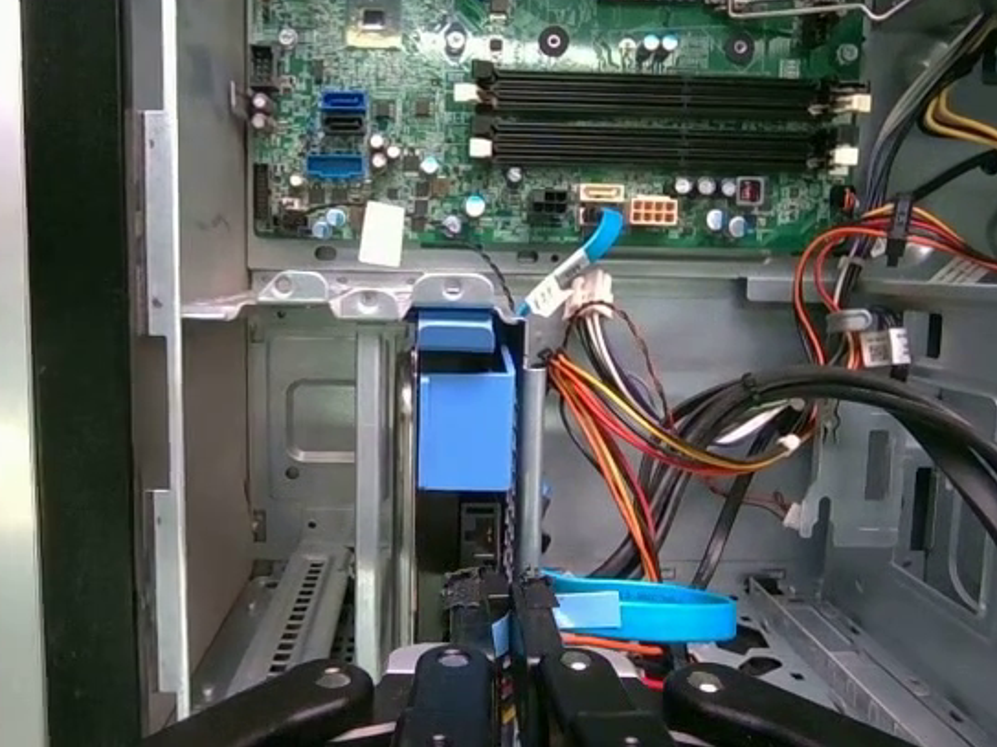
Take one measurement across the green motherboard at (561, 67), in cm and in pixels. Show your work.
Physical size: about 24.5 cm
Endpoints: (250, 67), (858, 67)
Apparent size = 858 - 250 = 608 px
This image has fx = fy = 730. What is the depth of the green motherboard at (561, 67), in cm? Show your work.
Distance = focal length * physical size / apparent size = 730 * 24.5 / 608 = 29.4 cm
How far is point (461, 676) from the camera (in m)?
0.105
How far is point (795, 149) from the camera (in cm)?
29.0
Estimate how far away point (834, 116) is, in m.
0.283
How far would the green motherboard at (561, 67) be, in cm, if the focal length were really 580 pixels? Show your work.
Distance = focal length * physical size / apparent size = 580 * 24.5 / 608 = 23.4 cm
